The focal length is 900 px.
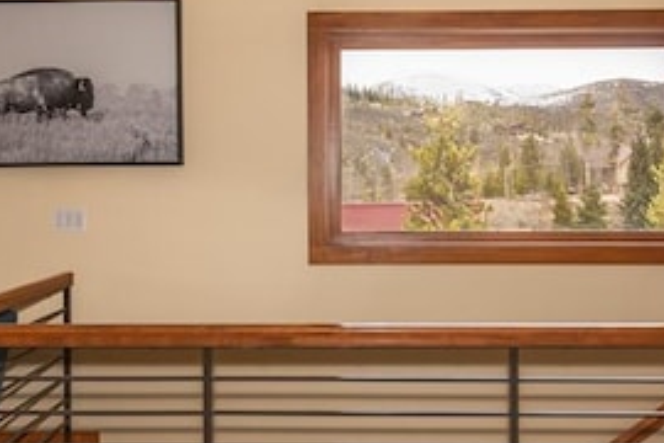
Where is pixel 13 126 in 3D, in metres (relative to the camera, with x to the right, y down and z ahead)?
(-1.36, -0.41, 3.92)

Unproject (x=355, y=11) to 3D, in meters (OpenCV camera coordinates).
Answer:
(0.10, -0.90, 3.79)

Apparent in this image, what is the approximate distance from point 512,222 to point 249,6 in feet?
4.88

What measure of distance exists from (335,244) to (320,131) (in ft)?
1.62

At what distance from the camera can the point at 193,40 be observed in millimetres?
3867

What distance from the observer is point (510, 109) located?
3.91 meters

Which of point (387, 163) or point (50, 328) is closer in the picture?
point (50, 328)

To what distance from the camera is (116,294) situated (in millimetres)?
3988

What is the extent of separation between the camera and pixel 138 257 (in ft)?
13.0

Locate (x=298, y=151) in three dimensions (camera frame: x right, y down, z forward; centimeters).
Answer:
(-14, -31, 387)

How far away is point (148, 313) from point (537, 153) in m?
1.84

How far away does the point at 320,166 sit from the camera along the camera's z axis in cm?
386

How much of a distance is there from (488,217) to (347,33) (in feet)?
3.34

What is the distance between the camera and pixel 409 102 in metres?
3.93

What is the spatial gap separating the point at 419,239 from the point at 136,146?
129 centimetres

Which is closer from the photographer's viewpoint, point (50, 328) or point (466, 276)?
point (50, 328)

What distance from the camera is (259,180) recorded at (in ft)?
12.8

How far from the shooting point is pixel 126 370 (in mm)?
3980

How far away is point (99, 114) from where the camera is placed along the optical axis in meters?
3.89

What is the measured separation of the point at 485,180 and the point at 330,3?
1028 millimetres

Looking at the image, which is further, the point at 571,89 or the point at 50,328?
the point at 571,89
